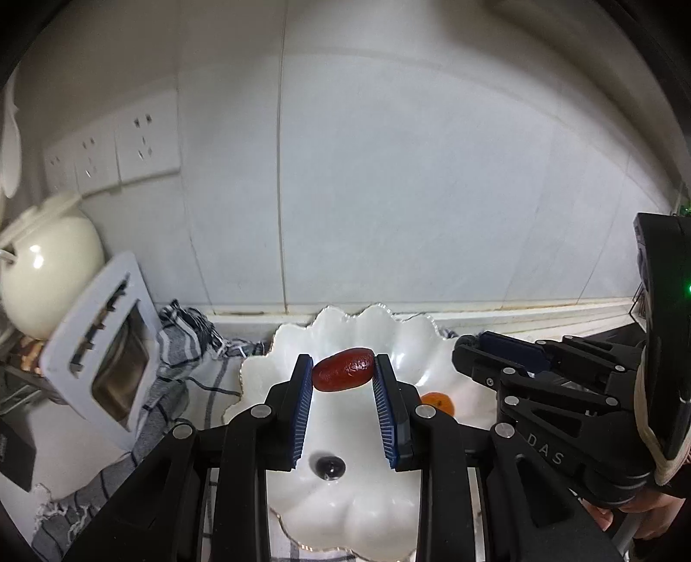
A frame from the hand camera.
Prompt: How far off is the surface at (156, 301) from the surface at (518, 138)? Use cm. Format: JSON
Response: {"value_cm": 52.5}

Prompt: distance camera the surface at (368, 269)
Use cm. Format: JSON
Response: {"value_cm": 32.2}

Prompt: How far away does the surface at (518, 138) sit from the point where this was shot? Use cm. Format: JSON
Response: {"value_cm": 22.2}

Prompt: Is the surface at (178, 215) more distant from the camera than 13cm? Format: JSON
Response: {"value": true}

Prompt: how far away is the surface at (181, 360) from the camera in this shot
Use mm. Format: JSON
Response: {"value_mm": 278}

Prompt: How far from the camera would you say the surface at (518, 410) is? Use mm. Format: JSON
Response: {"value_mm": 86}

